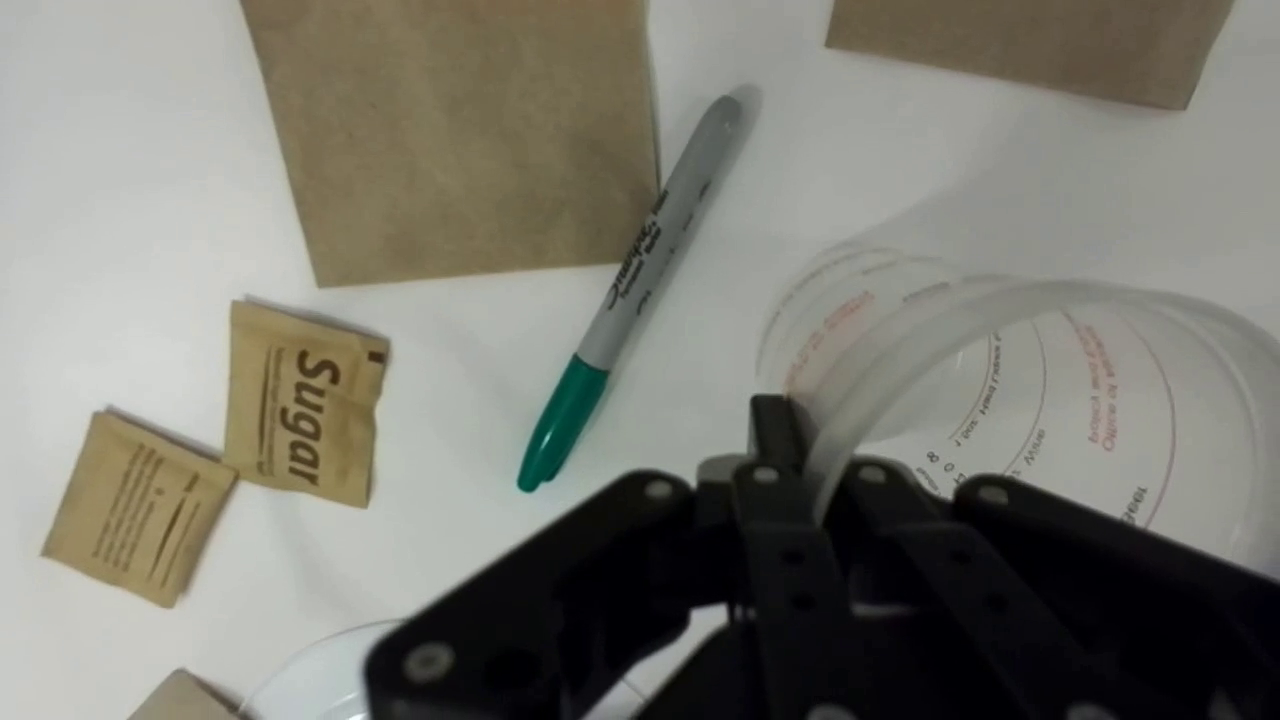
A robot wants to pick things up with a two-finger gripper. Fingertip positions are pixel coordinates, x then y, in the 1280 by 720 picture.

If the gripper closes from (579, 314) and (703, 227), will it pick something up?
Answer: No

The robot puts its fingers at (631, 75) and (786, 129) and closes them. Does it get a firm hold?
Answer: No

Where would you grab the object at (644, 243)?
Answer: [[569, 282], [670, 332]]

